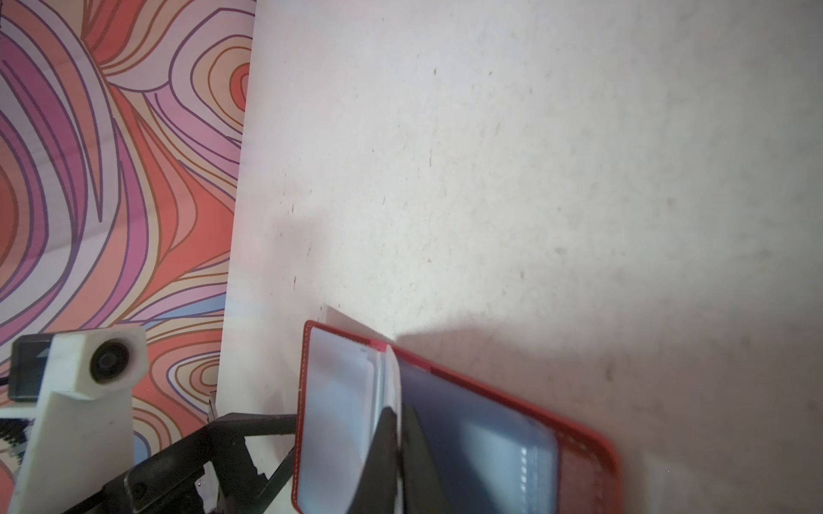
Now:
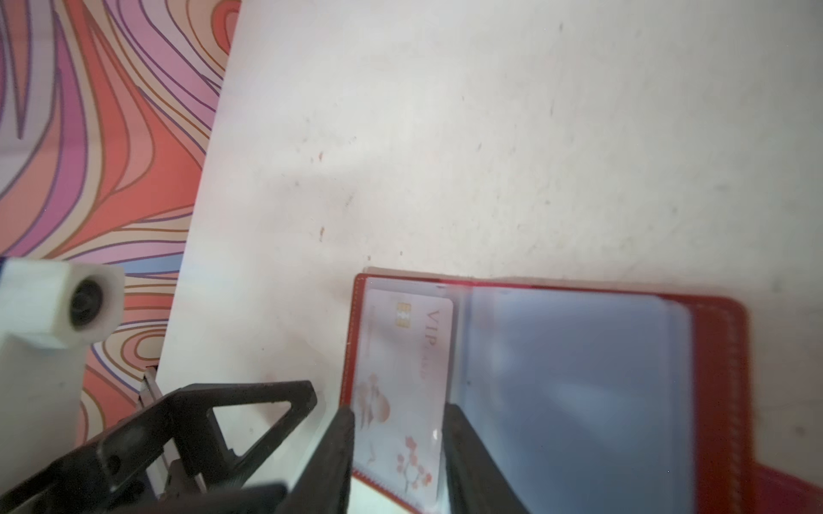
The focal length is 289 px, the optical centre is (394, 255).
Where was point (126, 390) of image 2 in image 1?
[196, 412]
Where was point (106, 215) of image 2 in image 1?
[166, 270]
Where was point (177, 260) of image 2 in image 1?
[222, 299]
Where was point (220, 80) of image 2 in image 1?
[240, 135]
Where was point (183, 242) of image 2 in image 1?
[225, 283]
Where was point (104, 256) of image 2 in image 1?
[168, 304]
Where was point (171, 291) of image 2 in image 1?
[220, 326]
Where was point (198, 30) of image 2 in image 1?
[220, 100]
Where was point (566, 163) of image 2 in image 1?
[440, 219]
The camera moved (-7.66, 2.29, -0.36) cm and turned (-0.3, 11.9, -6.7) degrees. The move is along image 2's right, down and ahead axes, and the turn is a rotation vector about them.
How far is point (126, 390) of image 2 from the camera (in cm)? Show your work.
Same point in image 1: (196, 412)
Lens distortion: small, but non-square pixels can throw off triangulation
Depth by eye ≈ 44.1 cm
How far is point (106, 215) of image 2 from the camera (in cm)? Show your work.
Same point in image 1: (166, 270)
Lens distortion: small
Without the rotation = (166, 270) rotated by (0.3, -11.9, 6.7) degrees = (47, 235)
Shift in x = 47 - 106 = -59 px
Pixels from centre = 47 - 394 = -347 px
Depth = (focal length * move right - pixels from centre * move ahead) / shift = (289 * (-7.66) - (-347) * (-0.36)) / (-59) = (-2213.74 - 124.92) / (-59) = -2338.66 / (-59) = 39.6 cm
